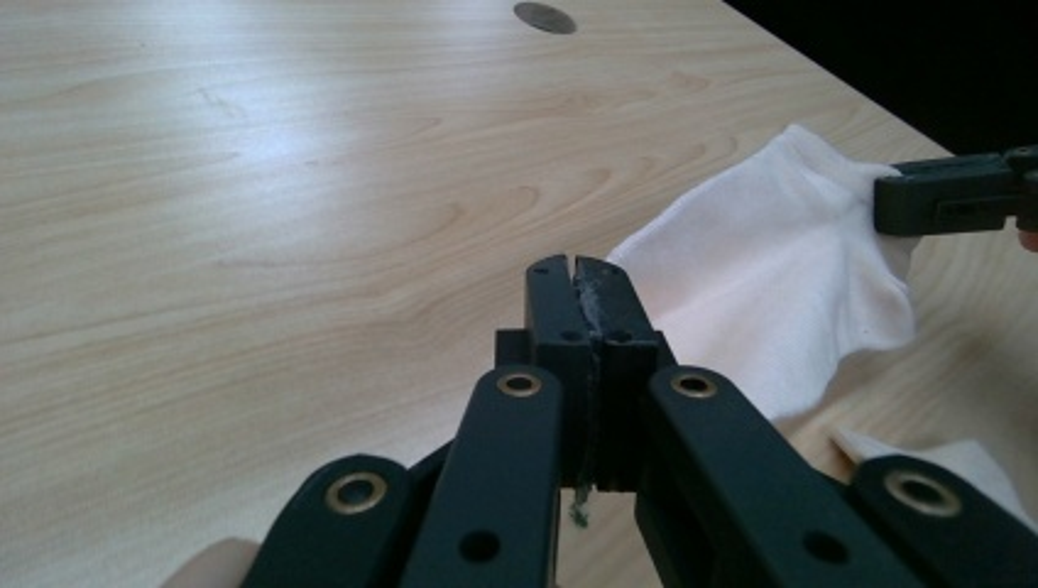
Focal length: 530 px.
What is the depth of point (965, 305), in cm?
29.1
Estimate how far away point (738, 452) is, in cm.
6.1
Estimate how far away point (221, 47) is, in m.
0.27
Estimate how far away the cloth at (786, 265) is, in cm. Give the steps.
Real span ≈ 7.7 cm
Opposite edges: (723, 171), (846, 354)
Span in pixels = √((846 - 723)² + (354 - 171)²) = 220 px
Depth = focal length · real span / span in pixels = 530 · 7.7 / 220 = 18.6 cm
